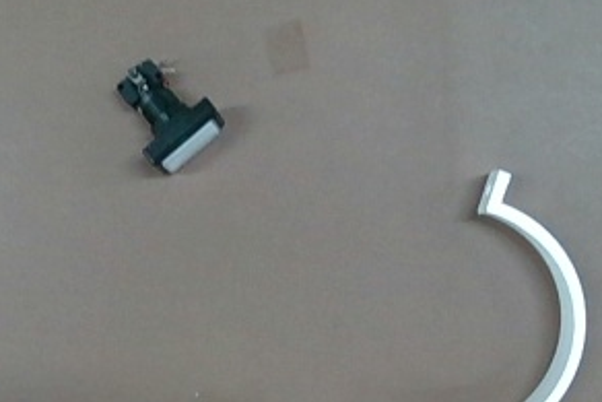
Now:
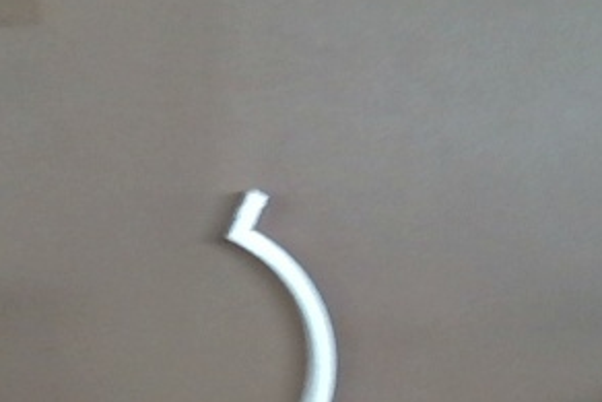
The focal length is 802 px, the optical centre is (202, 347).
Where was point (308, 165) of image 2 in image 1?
[541, 145]
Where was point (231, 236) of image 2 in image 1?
[483, 210]
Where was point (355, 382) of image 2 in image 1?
out of view
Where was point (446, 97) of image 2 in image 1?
out of view
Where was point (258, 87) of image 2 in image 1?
[491, 87]
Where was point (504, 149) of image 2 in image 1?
out of view
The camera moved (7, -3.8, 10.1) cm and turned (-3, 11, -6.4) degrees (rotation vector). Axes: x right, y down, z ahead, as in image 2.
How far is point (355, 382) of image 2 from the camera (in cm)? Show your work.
Match in image 1: out of view, so can't triangulate
Depth ≈ 42.8 cm
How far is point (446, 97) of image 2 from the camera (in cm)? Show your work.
Match in image 1: out of view, so can't triangulate
Depth ≈ 40.0 cm
